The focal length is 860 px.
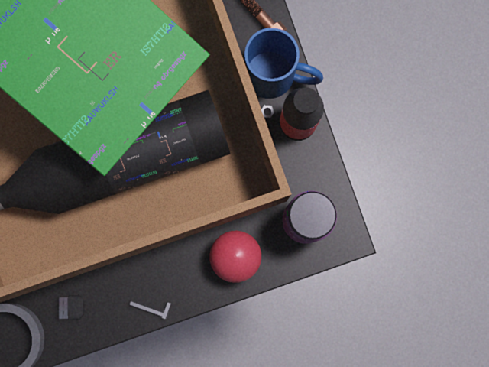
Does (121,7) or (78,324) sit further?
(78,324)

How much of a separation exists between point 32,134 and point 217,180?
0.255 m

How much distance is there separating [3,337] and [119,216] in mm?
219

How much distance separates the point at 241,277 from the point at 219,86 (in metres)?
0.261

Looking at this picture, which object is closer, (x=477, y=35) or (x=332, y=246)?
(x=332, y=246)

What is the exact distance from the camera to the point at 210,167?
1.143 metres

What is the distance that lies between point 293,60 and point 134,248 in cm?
31.6

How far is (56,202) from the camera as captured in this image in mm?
1066

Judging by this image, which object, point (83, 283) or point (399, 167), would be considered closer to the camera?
point (83, 283)

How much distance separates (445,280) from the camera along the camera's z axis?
6.747 feet

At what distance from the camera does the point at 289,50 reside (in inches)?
43.40

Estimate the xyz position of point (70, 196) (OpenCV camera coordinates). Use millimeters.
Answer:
(-216, 17, 1065)

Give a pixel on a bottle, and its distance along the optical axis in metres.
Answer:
(144, 162), 1.062 metres

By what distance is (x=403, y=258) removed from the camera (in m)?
2.061

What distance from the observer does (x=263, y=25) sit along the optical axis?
3.765 feet

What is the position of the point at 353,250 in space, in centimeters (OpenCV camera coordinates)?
(14.4, 8.9, 113.6)

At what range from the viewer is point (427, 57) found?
6.913 ft

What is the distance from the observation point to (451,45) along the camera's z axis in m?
2.110
